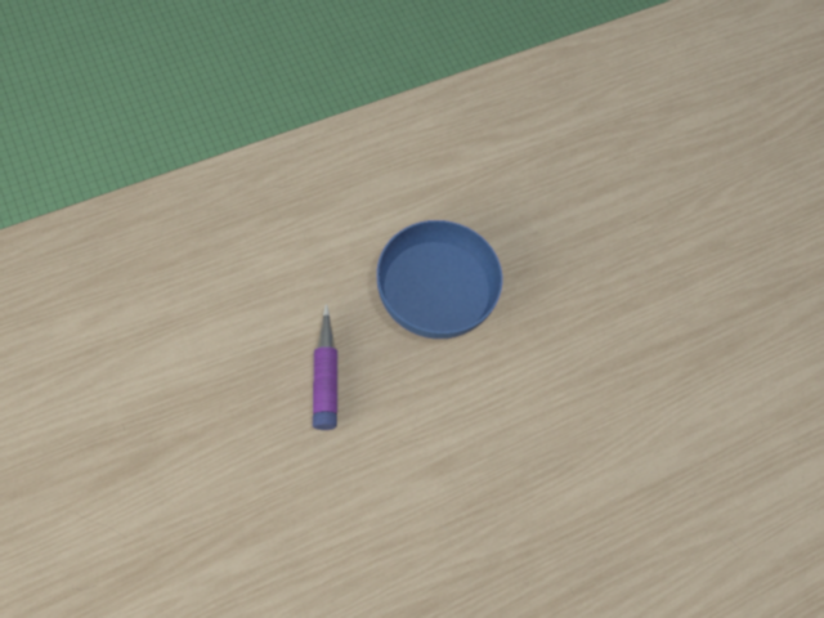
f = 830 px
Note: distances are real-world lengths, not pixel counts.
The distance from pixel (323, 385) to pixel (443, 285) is 11.7 cm.
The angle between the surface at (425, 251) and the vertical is 90°.
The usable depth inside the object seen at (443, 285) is 2.2 cm.
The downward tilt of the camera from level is 65°.
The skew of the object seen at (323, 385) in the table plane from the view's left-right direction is 88°.
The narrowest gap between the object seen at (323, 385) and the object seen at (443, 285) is 3.7 cm.
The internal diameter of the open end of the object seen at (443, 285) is 8.6 cm.
